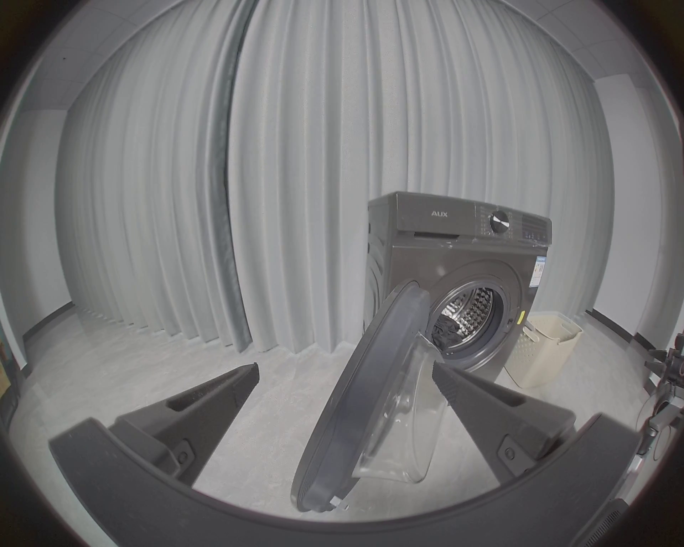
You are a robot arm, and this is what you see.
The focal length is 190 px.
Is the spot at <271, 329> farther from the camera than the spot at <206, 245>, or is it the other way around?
spot at <271, 329>
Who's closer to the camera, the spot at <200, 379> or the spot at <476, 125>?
spot at <476, 125>
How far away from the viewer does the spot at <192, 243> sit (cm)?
83.2
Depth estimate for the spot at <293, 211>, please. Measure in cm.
80.7
